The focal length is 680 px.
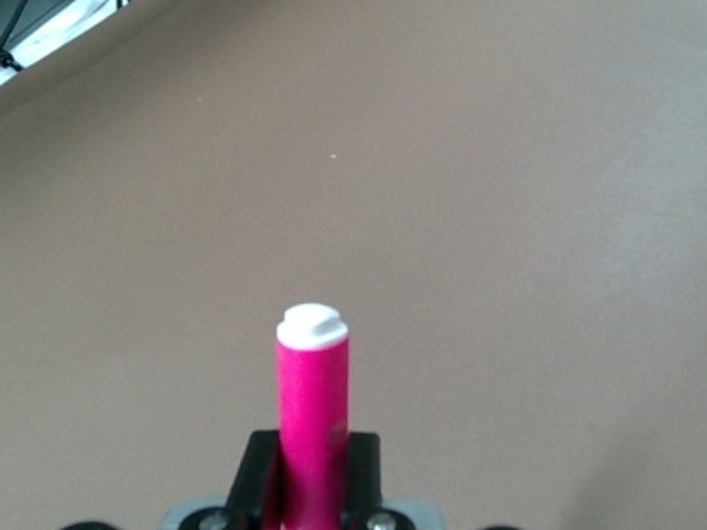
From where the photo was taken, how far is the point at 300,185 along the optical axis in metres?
0.449

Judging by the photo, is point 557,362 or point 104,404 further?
point 104,404

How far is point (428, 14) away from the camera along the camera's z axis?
524 mm

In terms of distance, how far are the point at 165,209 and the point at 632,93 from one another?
0.320 m

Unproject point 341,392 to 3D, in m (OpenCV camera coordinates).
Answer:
(-0.003, 0.027, 0.145)

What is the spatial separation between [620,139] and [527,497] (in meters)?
0.230

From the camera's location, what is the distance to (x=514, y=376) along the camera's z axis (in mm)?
346

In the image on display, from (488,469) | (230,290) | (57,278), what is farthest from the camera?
(57,278)

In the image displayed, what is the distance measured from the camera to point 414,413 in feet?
1.133

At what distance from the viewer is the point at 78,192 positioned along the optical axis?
1.598 feet

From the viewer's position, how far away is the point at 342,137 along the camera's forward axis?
466 millimetres

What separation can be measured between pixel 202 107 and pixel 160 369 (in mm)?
217

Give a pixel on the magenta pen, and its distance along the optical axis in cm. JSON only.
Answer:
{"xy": [311, 474], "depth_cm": 14.8}

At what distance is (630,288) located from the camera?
36.0 cm

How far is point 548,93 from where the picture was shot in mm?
452

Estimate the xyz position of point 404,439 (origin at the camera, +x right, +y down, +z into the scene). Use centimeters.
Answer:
(2.5, 8.6, 33.9)

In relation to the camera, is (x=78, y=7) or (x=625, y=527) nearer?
(x=625, y=527)

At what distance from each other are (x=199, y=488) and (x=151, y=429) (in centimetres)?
4.6
